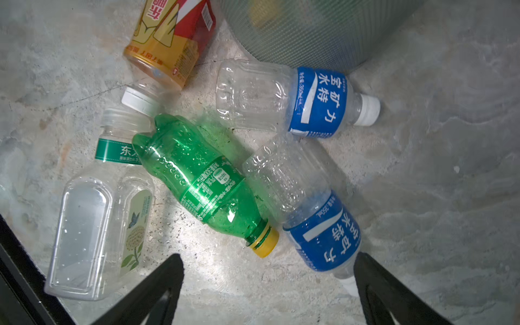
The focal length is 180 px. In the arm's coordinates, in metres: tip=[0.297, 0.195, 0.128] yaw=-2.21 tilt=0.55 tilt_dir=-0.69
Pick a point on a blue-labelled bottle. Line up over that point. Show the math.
Blue-labelled bottle: at (286, 175)
Spot straight below the gripper: (262, 222)
Gap right in the picture ≈ 0.021 m
Gap up in the picture ≈ 0.043 m
Picture right, in the arm's axes = (cos(yaw), sin(yaw)) = (cos(-2.21), sin(-2.21)) = (-0.597, -0.803)
Picture up, in the arm's axes = (-sin(yaw), cos(yaw)) = (0.803, -0.597)
Move = gap right × picture right + gap up × picture up = 0.021 × (-0.597, -0.803) + 0.043 × (0.803, -0.597) = (0.022, -0.043) m
Goal = tip + move = (0.297, 0.195) + (0.022, -0.043) = (0.319, 0.152) m
Distance to move = √(0.022² + (-0.043)²) = 0.048 m
Lined up to begin with (within 0.02 m)? 0.048 ≥ 0.02, so no
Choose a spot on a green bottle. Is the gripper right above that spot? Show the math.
Green bottle: at (199, 175)
Spot straight below the gripper: (262, 222)
Gap right in the picture ≈ -0.055 m
Gap up in the picture ≈ 0.044 m
Picture right, in the arm's axes = (cos(yaw), sin(yaw)) = (cos(-2.21), sin(-2.21)) = (-0.597, -0.803)
Picture up, in the arm's axes = (-sin(yaw), cos(yaw)) = (0.803, -0.597)
Move = gap right × picture right + gap up × picture up = -0.055 × (-0.597, -0.803) + 0.044 × (0.803, -0.597) = (0.068, 0.018) m
Goal = tip + move = (0.297, 0.195) + (0.068, 0.018) = (0.365, 0.213) m
Distance to move = √(0.068² + 0.018²) = 0.070 m
Lined up (within 0.02 m)? 0.070 ≥ 0.02, so no
